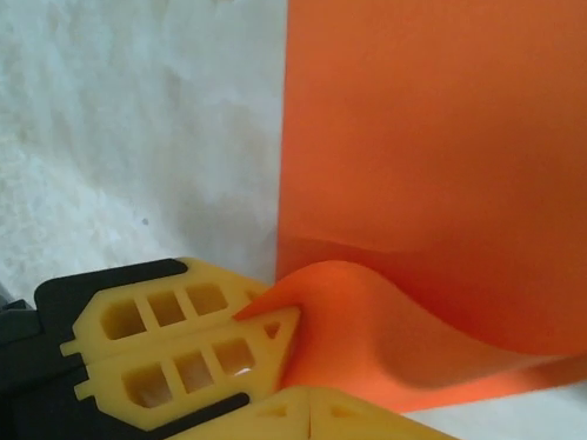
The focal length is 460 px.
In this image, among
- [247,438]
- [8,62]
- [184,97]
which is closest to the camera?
[247,438]

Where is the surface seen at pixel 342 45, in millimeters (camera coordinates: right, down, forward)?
(12, -42, 111)

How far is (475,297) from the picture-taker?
0.331ft

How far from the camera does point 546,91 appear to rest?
82 mm

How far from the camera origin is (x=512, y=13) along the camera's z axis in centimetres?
8.3

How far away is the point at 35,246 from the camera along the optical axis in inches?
14.19

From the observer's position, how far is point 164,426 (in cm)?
10.0

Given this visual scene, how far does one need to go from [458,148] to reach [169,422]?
0.086 metres

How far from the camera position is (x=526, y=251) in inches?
3.56

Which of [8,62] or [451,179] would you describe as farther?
[8,62]

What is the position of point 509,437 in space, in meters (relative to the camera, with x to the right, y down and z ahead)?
(0.050, 0.050, 0.103)

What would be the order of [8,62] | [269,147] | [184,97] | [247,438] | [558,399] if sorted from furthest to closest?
[8,62], [184,97], [269,147], [558,399], [247,438]

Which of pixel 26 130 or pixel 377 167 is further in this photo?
pixel 26 130

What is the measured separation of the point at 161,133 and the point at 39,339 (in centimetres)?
9.8

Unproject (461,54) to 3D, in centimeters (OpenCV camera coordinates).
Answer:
(3.3, -3.3, 9.1)

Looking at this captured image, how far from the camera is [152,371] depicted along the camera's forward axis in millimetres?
109

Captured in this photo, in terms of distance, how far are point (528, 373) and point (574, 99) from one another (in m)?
0.056

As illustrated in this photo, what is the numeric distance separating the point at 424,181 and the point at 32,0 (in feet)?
0.770

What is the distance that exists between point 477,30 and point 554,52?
0.60 inches

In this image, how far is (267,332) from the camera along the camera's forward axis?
0.434 ft

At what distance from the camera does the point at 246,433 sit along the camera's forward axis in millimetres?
70

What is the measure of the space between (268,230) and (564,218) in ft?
0.285
